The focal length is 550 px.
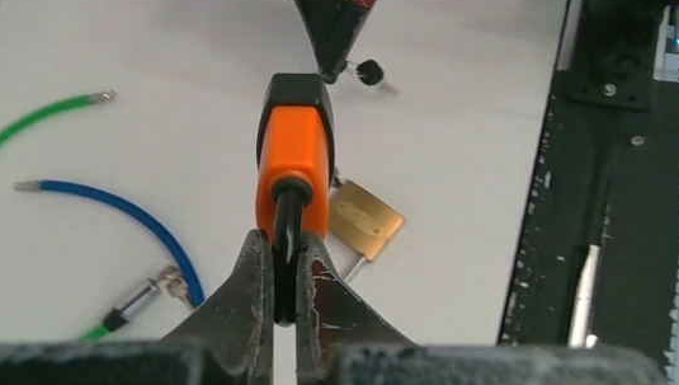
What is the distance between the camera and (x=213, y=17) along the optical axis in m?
0.632

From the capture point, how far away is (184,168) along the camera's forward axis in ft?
1.840

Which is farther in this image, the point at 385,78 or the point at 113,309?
the point at 385,78

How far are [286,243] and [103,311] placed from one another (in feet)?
1.493

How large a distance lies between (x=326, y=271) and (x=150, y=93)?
0.551 metres

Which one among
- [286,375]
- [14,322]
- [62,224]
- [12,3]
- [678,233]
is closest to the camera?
[286,375]

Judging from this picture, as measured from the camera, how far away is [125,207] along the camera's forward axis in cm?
54.8

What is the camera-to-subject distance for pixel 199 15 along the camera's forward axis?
0.635m

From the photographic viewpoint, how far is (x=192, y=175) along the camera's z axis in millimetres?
556

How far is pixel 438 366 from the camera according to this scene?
0.035m

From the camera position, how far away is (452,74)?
1.835 feet

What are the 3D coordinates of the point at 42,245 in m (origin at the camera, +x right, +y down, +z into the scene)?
(-0.312, 0.056, 0.549)

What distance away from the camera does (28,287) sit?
0.533 meters

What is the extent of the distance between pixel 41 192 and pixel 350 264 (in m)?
0.351

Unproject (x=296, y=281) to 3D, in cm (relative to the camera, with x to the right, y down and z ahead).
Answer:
(-0.8, 1.7, 10.5)

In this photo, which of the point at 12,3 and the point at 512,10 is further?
the point at 12,3

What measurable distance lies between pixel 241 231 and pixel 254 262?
418 mm

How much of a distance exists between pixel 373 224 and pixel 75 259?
305mm

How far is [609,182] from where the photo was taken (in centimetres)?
49.5

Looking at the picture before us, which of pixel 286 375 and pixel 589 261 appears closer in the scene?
pixel 286 375

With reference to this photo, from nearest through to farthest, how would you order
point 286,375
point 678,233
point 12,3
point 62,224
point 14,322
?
point 286,375
point 678,233
point 14,322
point 62,224
point 12,3

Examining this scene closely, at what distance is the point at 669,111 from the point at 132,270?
1.711 ft

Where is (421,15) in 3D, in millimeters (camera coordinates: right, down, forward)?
(88, -190, 591)
